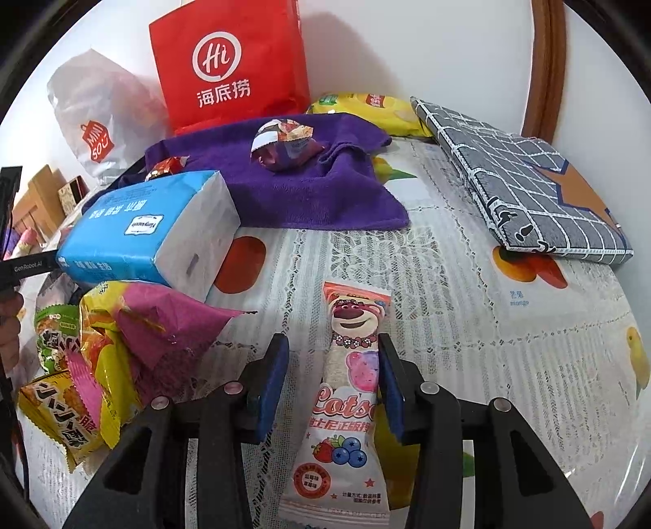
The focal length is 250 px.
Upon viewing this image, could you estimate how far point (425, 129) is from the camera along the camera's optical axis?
29.9cm

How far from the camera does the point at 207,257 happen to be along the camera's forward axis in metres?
0.148

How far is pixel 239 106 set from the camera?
11.32 inches

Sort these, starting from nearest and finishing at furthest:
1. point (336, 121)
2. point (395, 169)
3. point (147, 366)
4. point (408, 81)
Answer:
point (147, 366) → point (395, 169) → point (336, 121) → point (408, 81)

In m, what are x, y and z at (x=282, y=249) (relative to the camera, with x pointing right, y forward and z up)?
(-0.033, 0.174, 0.019)

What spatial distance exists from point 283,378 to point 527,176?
1.076 feet

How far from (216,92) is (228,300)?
1.085 ft

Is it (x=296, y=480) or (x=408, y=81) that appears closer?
(x=296, y=480)

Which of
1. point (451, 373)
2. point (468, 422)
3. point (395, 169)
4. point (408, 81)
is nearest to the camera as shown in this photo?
point (468, 422)

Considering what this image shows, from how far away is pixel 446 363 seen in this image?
11.4 centimetres

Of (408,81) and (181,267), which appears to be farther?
(408,81)

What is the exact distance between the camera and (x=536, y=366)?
10.3 cm

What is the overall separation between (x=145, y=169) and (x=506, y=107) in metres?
0.677

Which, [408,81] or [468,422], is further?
[408,81]

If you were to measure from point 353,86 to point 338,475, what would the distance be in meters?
0.502

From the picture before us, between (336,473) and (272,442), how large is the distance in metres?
0.039

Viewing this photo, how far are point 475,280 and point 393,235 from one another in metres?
0.068

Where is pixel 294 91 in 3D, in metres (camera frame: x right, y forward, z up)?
(-0.050, 0.275, 0.256)

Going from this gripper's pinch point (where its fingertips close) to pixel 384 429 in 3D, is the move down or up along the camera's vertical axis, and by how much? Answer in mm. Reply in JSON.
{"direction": "down", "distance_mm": 33}

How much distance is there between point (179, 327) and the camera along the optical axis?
0.276ft

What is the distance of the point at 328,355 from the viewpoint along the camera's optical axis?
0.350 feet

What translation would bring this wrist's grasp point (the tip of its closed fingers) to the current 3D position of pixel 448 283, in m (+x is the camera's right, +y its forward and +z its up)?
(0.074, 0.018, 0.033)

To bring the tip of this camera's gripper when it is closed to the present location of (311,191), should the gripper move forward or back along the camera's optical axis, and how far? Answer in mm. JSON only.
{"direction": "forward", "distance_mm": 37}

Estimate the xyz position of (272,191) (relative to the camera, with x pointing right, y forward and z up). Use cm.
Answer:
(-4.1, 16.8, 6.1)

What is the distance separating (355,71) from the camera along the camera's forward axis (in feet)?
1.086

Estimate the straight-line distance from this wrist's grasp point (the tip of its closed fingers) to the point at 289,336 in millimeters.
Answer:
23

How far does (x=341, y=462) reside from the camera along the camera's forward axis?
0.236 feet
